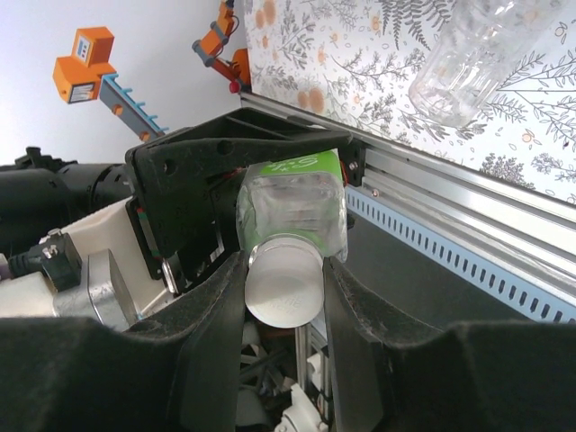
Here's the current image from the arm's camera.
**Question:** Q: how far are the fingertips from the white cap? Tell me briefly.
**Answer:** Right now, the white cap is 1.6 cm from the gripper tips.

